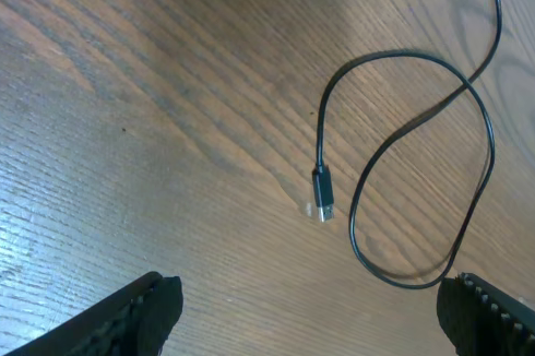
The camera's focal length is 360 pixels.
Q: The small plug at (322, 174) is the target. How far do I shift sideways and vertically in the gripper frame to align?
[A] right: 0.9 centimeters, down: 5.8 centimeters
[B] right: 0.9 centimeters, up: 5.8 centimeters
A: A
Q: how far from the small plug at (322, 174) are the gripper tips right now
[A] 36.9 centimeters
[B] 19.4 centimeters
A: B
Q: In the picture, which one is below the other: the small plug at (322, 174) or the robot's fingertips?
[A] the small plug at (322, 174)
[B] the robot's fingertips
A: B
